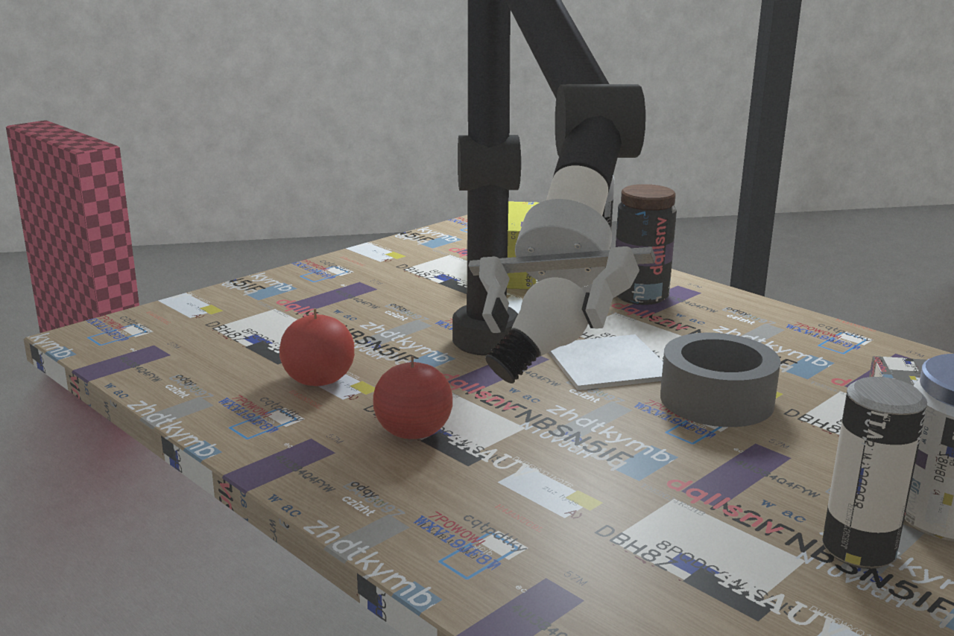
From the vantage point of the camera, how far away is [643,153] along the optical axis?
3.75 m

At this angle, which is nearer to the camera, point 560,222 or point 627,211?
point 560,222

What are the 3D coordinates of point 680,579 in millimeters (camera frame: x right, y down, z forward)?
(145, 188, 741)

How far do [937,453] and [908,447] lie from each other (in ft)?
0.23

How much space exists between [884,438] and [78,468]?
185.7cm

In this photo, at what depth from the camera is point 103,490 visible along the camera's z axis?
82.61 inches

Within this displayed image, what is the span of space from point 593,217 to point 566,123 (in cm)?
10.3

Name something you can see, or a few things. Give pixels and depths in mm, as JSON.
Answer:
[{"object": "can", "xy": [873, 471], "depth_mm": 721}]

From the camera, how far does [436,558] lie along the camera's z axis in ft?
2.50

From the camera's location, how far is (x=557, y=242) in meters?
0.69

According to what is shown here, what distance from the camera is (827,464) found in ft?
2.93

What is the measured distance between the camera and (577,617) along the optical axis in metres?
0.70

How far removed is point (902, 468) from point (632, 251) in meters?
0.25

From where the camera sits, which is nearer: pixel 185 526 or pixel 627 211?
pixel 627 211

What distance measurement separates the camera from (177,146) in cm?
342.0

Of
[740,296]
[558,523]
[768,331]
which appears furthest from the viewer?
[740,296]

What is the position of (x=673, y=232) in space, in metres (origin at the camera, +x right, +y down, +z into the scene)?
(0.229, -0.100, 1.207)

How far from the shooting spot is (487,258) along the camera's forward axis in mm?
715
